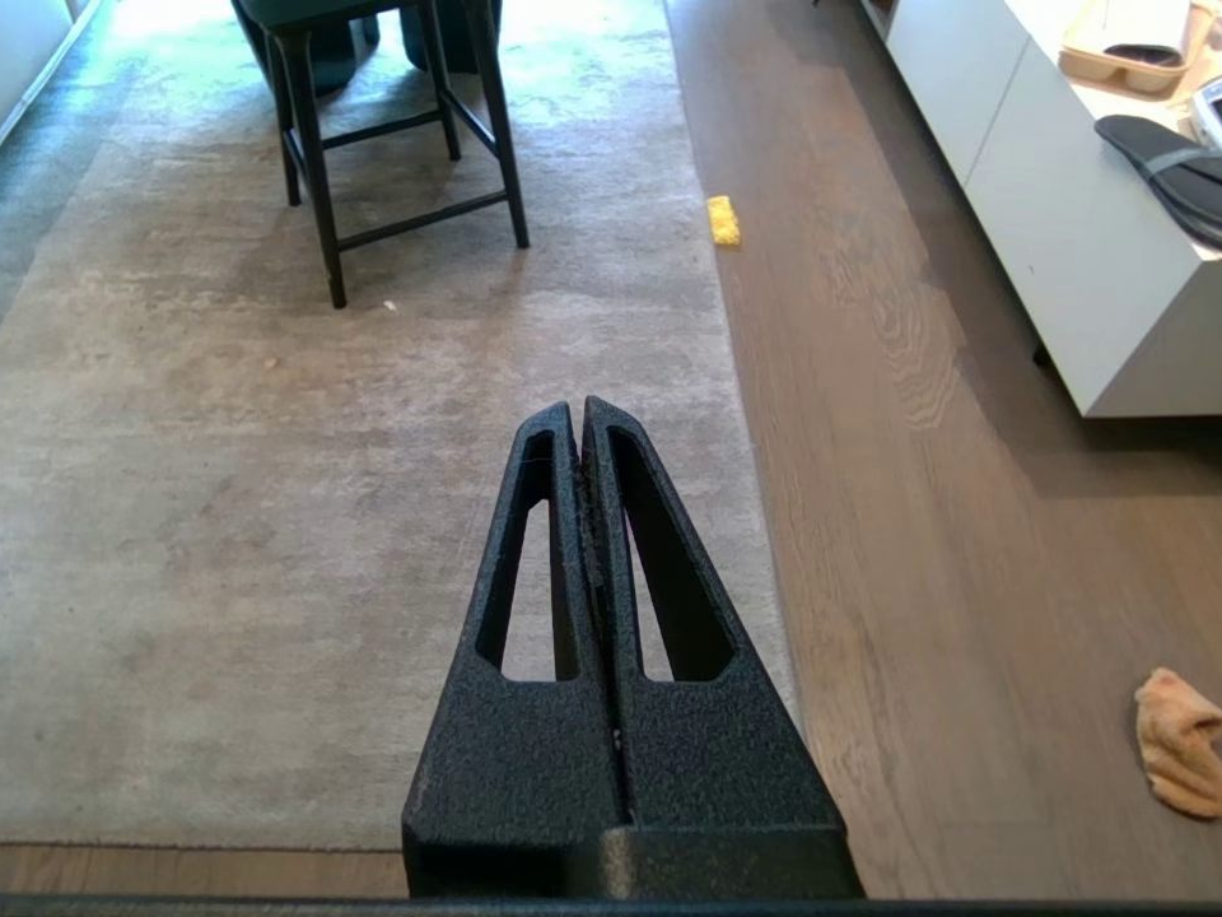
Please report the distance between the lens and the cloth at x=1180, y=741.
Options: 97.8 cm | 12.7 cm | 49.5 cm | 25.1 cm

97.8 cm

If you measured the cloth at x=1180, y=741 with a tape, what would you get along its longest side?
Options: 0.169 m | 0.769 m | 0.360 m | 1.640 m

0.169 m

